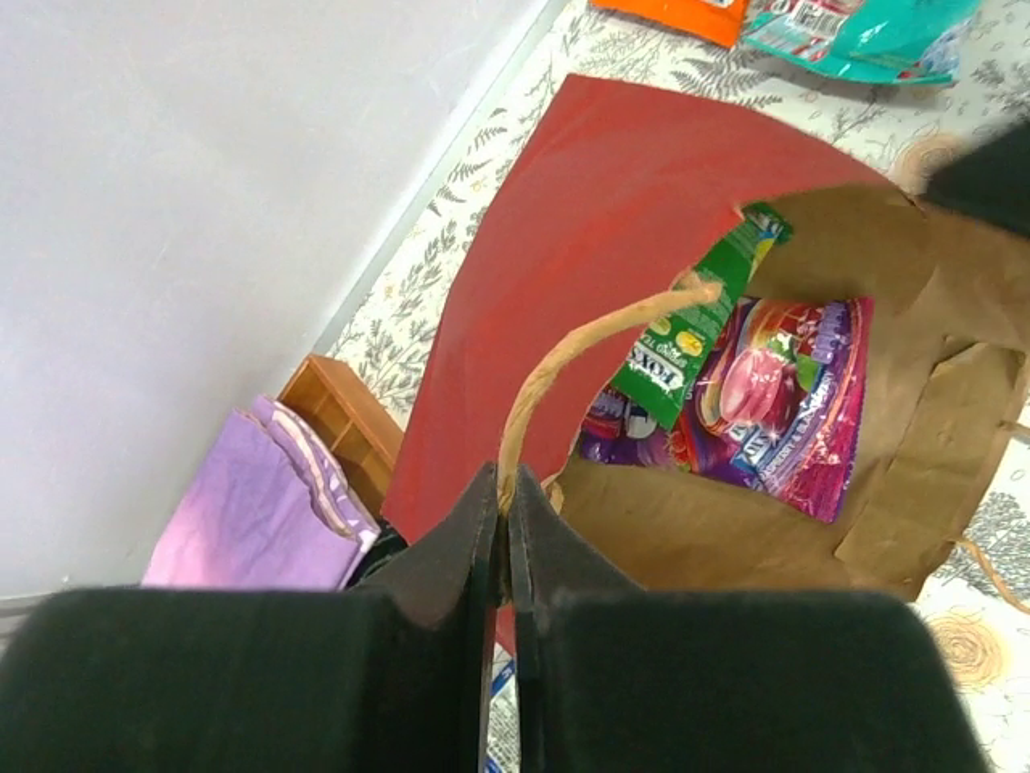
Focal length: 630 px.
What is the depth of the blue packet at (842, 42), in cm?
37.4
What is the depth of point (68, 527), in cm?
58.7
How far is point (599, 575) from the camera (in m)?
0.082
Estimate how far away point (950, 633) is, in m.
0.344
